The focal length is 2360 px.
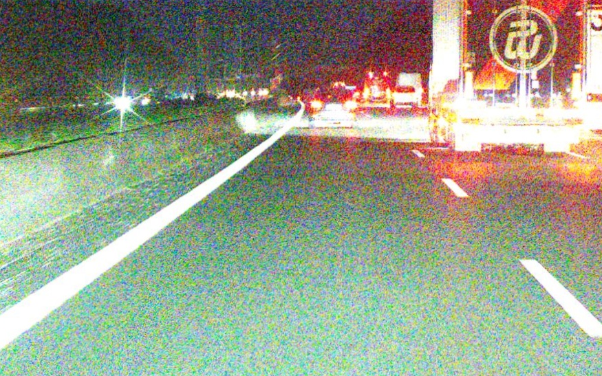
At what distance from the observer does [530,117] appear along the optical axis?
45.8 meters

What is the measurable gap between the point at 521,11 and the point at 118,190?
1662cm

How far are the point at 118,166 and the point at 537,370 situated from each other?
19662 mm

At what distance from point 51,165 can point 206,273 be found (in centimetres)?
625

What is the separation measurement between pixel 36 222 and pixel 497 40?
77.6 feet

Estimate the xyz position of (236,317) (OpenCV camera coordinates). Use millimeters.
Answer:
(-436, 862, 15927)

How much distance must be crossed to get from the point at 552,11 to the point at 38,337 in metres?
32.0

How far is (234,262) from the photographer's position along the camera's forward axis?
2064 centimetres

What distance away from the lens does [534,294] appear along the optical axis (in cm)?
1768

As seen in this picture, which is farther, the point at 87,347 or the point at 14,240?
the point at 14,240

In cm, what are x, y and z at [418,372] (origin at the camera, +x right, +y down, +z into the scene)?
(64, 100, 1287)

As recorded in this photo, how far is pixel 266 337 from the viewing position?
14562 mm

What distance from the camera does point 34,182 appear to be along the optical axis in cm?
2385

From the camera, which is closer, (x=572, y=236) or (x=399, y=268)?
(x=399, y=268)

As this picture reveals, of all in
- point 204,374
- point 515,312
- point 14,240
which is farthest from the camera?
point 14,240

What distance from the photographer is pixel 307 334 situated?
584 inches

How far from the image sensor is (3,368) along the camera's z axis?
12978mm

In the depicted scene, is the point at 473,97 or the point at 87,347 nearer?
the point at 87,347

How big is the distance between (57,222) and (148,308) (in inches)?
314

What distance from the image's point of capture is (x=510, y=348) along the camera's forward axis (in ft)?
46.2

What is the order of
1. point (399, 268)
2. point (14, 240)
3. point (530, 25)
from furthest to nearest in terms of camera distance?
1. point (530, 25)
2. point (14, 240)
3. point (399, 268)

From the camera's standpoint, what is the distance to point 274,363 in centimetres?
1324

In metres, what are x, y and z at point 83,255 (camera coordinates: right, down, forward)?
(-1.96, 0.60, 21.34)
